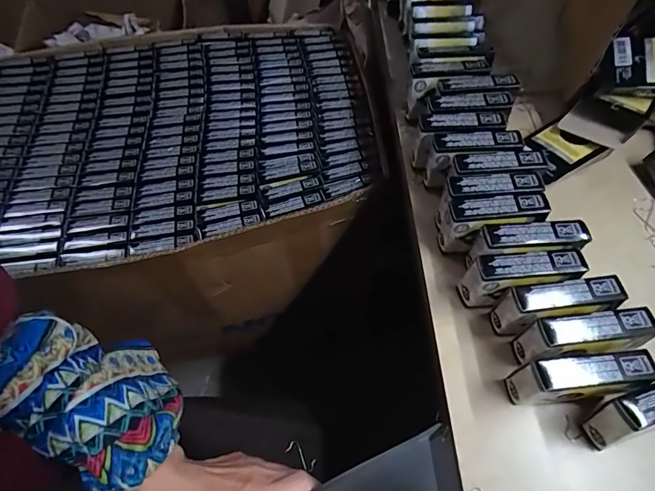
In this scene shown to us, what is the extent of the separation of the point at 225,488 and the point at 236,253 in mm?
233

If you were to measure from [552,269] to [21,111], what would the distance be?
66.4 cm

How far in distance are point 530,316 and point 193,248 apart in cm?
32.0

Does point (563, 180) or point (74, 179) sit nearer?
point (563, 180)

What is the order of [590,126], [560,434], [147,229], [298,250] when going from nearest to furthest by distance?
[560,434], [590,126], [147,229], [298,250]

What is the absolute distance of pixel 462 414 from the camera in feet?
0.951

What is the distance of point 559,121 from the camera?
37.9cm

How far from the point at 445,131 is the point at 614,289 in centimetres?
17.2

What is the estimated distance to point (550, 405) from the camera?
28.8 cm

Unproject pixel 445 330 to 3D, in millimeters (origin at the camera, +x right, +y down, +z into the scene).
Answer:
(93, 67, 317)

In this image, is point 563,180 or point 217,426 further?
point 217,426

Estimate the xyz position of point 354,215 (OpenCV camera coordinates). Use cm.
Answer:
(3.2, -3.5, 47.5)

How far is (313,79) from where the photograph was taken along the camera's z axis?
1.870 ft

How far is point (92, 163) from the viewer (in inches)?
19.74

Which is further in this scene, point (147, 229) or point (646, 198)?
point (147, 229)

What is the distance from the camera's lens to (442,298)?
1.078 ft

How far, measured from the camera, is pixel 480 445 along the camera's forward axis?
0.279 meters

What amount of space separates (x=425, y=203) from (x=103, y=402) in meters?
0.318

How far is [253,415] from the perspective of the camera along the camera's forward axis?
0.480 metres

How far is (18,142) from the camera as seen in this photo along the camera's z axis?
0.519 meters

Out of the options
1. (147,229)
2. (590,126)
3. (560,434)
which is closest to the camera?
(560,434)

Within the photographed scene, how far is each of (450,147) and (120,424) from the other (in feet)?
1.121

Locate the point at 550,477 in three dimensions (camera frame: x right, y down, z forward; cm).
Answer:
(14.8, 15.5, 26.8)
